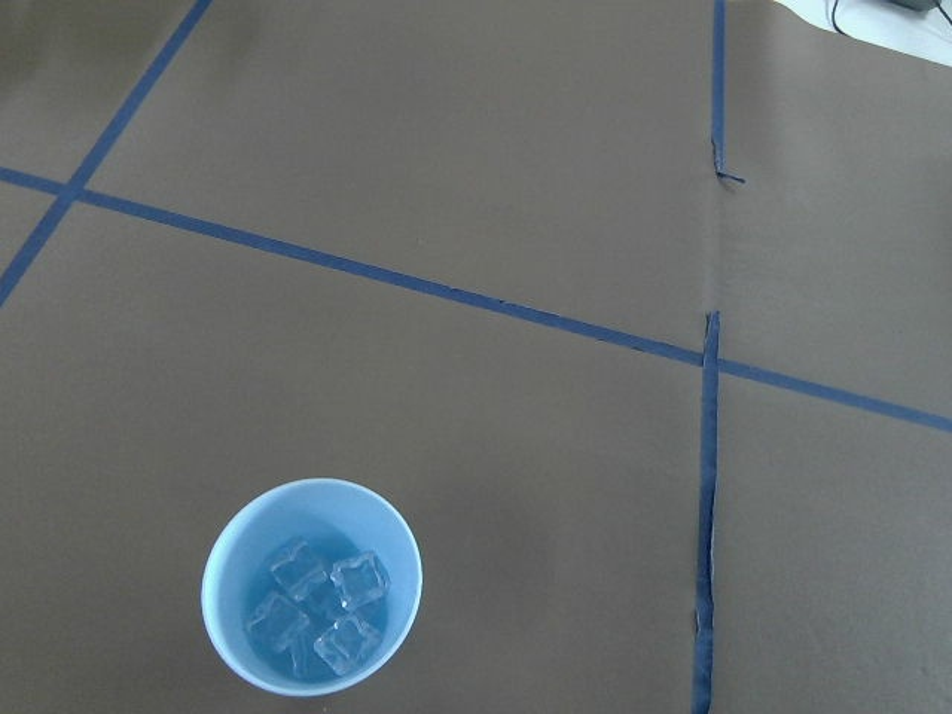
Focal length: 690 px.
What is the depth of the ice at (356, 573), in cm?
29.0
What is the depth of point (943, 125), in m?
0.591
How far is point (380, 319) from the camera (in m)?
0.405
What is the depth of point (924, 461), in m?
0.419
